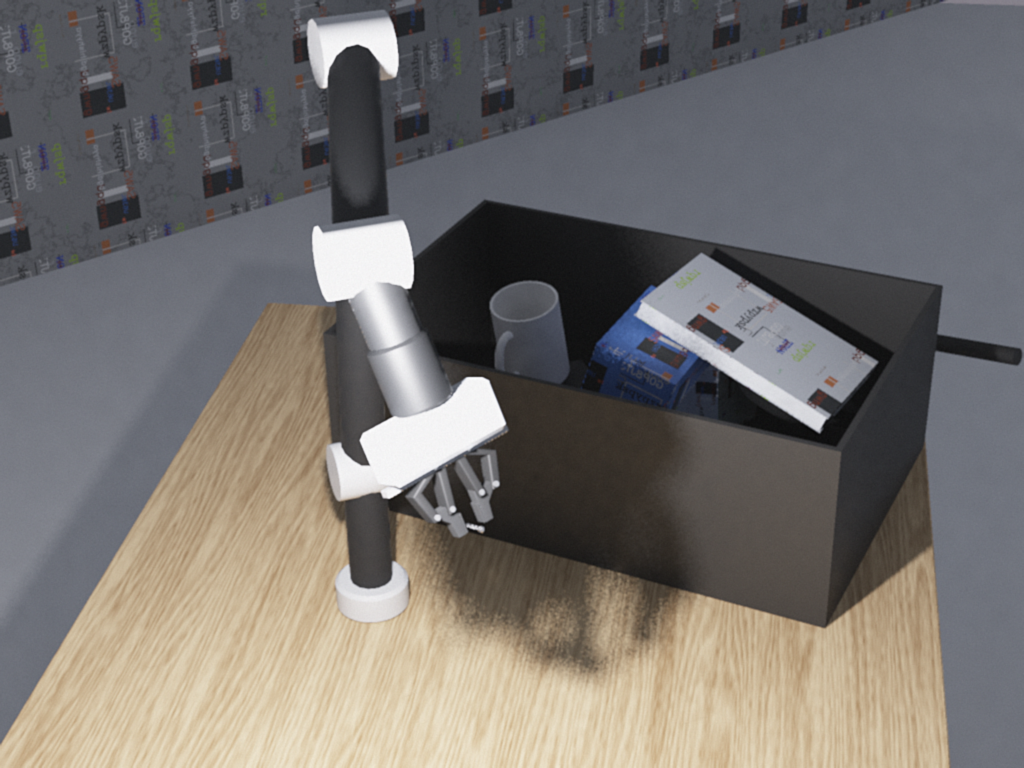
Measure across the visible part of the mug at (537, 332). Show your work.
True size: about 8.3 cm
Endpoints: (496, 336), (563, 330)
Size in pixels = sqrt((563 - 496)^2 + (336 - 330)^2) = 67 px
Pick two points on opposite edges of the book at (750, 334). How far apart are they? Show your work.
True size: about 24.7 cm
Endpoints: (665, 281), (849, 397)
Size in pixels = sqrt((849 - 665)^2 + (397 - 281)^2) = 218 px
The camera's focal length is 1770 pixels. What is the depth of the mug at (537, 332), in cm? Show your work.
Depth = focal length * true size / size in pixels = 1770 * 8.3 / 67 = 219.3 cm
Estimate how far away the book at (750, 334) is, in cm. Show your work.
Depth = focal length * true size / size in pixels = 1770 * 24.7 / 218 = 200.5 cm
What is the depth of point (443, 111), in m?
5.21
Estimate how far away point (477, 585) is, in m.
1.94
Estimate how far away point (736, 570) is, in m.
1.88
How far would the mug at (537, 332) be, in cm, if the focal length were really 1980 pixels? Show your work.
Depth = focal length * true size / size in pixels = 1980 * 8.3 / 67 = 245.3 cm
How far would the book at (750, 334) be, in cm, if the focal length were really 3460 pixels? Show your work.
Depth = focal length * true size / size in pixels = 3460 * 24.7 / 218 = 392.0 cm
